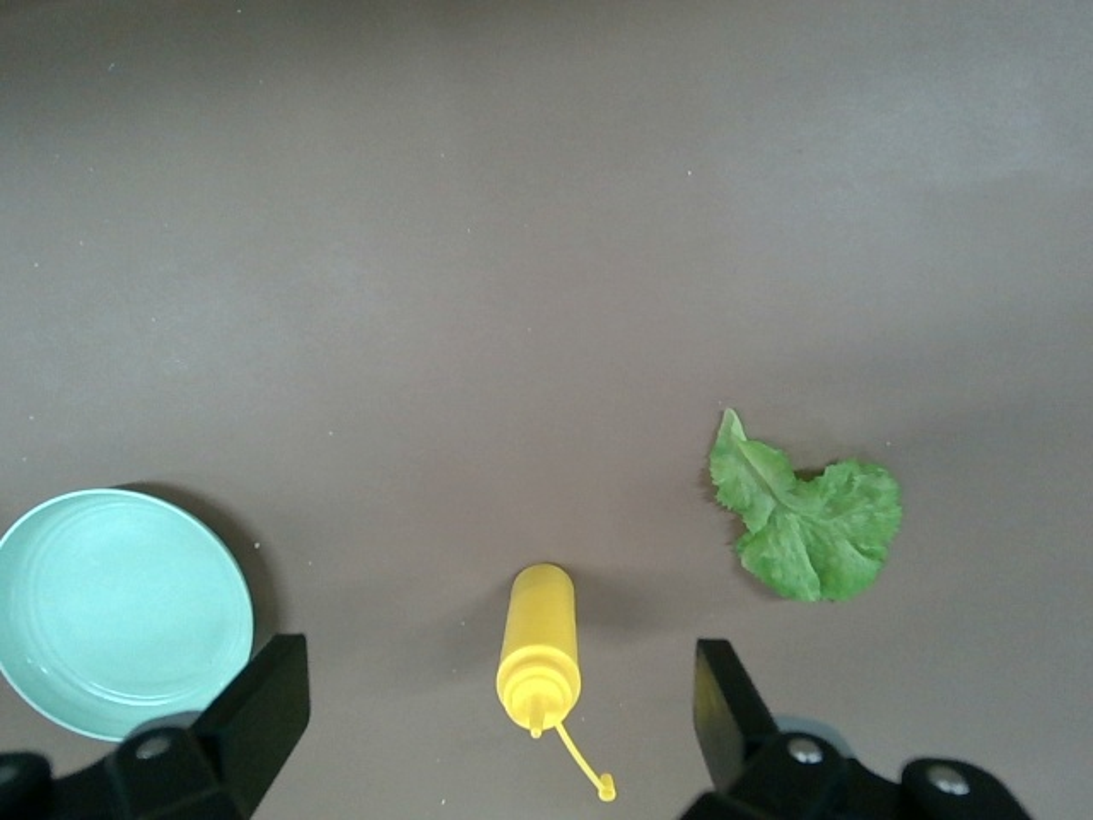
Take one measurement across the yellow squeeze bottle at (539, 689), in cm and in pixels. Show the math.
Actual size ≈ 4.6 cm
Endpoints: (498, 698), (579, 681)
Size in the image = √((579 − 498)² + (698 − 681)²) = 83 px
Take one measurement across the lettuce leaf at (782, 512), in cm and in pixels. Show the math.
Actual size ≈ 13.7 cm
Endpoints: (718, 488), (888, 552)
Size in the image = √((888 − 718)² + (552 − 488)²) = 182 px
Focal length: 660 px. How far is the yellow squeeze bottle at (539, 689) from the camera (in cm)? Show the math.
Depth = focal length × actual size ÷ size in the image = 660 × 4.6 ÷ 83 = 36.6 cm
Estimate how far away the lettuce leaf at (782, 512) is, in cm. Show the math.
Depth = focal length × actual size ÷ size in the image = 660 × 13.7 ÷ 182 = 49.7 cm
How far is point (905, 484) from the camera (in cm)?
49.4
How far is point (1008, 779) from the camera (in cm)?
52.8
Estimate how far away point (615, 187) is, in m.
0.463
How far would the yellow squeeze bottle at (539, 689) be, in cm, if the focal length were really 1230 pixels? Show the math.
Depth = focal length × actual size ÷ size in the image = 1230 × 4.6 ÷ 83 = 68.2 cm
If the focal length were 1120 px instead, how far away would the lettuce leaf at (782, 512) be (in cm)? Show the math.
Depth = focal length × actual size ÷ size in the image = 1120 × 13.7 ÷ 182 = 84.3 cm
